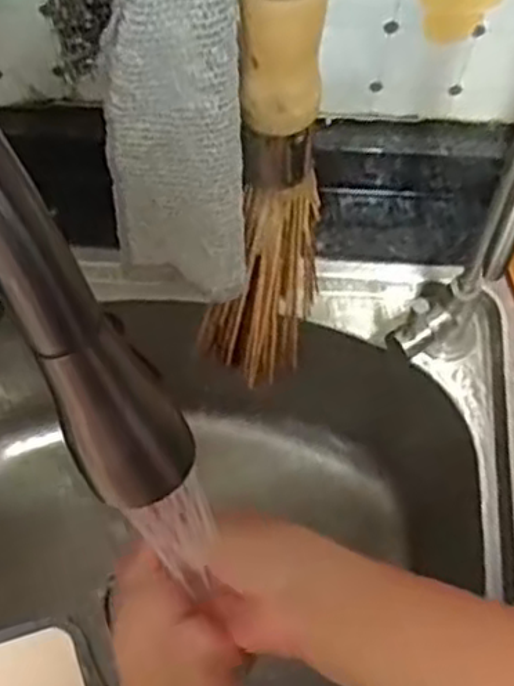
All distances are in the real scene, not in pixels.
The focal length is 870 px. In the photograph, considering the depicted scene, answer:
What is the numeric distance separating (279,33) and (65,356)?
12.5 cm

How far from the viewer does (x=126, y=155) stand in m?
0.318

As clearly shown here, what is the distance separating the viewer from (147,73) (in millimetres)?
289

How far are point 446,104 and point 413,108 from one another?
0.021 m

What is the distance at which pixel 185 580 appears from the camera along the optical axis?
1.421 ft

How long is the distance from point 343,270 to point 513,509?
0.199 m

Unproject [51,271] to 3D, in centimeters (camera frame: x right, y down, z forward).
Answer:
(-6.6, -2.1, 28.1)

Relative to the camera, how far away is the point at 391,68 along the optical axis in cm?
56.7

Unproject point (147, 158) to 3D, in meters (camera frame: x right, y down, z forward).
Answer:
(-0.039, -0.063, 0.318)

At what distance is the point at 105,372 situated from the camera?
1.044ft

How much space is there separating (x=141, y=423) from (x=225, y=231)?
81 mm

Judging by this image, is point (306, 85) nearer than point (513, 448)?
Yes

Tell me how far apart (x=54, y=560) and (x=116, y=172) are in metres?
0.495

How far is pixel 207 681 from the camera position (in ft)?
1.316

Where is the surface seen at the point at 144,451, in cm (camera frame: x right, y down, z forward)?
(-4.6, 4.5, 34.9)

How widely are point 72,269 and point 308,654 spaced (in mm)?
217

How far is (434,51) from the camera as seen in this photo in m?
0.556

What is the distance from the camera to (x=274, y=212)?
0.363 m

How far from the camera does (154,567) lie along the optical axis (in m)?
0.446
